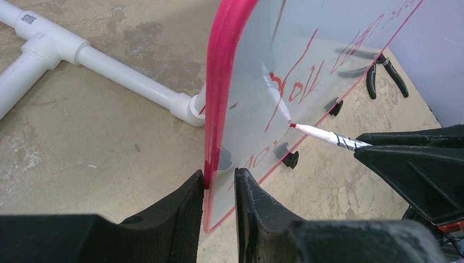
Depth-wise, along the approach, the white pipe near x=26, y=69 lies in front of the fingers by 5.5 in.
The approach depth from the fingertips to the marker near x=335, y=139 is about 1.8 in.
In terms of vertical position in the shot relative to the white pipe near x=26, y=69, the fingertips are further down.
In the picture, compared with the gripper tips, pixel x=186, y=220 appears lower.
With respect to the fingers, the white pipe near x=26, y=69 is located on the left.
